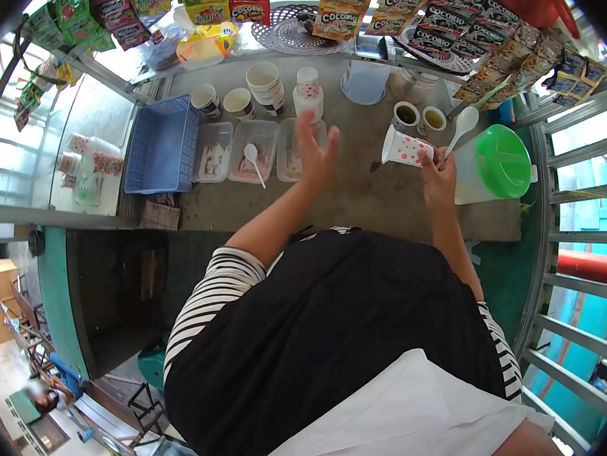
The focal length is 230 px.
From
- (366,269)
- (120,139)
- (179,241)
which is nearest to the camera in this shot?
(366,269)

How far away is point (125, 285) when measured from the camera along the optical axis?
121.7cm

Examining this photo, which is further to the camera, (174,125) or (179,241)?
(179,241)

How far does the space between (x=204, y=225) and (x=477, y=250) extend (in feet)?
3.767

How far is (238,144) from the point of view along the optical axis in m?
0.580

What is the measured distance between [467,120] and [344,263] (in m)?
0.337

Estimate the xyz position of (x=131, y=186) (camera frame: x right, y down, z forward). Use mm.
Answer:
(-513, -127, 554)

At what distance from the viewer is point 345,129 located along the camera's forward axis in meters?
0.597

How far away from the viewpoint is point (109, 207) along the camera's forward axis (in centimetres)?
54.8

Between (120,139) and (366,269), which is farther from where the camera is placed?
(120,139)

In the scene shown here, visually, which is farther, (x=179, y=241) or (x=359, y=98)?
(x=179, y=241)

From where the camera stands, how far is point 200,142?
0.598 m

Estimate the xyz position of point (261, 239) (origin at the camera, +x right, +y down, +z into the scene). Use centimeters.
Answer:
(-7.6, 2.0, 41.8)

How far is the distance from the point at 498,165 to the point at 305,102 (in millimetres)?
444

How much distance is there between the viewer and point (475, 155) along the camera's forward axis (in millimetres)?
356

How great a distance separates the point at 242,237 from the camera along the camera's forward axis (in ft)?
1.358

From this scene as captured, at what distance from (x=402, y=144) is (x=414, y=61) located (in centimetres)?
28.5

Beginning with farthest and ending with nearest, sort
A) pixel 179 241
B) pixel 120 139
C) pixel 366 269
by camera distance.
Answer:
pixel 179 241 > pixel 120 139 > pixel 366 269

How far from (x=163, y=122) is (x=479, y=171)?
2.877 feet

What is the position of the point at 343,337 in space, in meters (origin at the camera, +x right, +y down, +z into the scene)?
(0.034, 0.091, 0.180)

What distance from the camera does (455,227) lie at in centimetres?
35.0

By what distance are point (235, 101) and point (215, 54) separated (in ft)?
0.497

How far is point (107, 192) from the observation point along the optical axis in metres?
0.554
